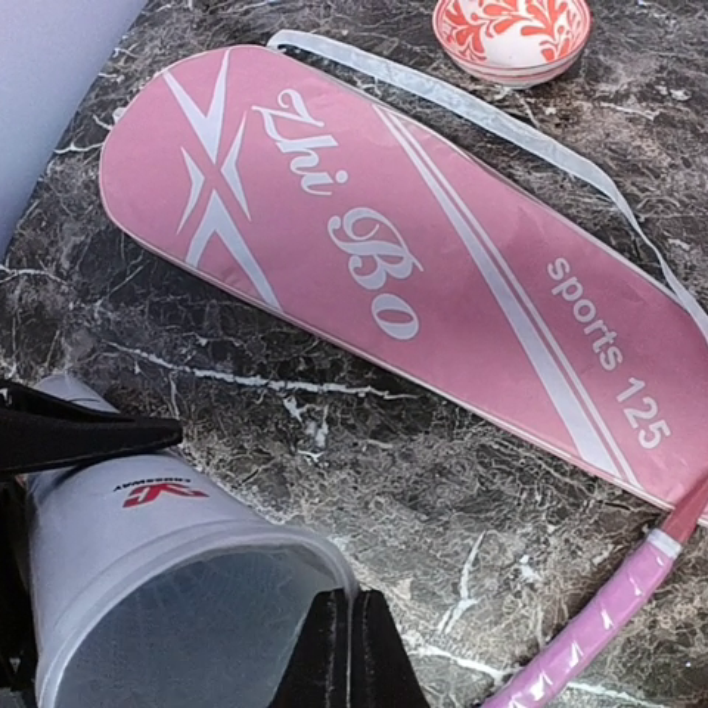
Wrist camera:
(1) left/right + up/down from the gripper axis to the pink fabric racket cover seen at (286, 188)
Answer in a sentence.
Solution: It's 4.9 centimeters left and 4.1 centimeters up.
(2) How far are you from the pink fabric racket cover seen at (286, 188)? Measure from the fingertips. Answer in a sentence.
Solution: It measures 34.6 centimeters.
